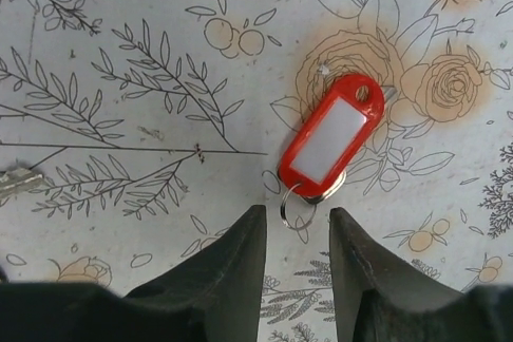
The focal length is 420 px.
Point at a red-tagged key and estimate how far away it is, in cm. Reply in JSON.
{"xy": [348, 114], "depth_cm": 14.6}
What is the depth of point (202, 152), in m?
0.140
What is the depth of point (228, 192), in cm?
14.8
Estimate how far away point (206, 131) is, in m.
0.138
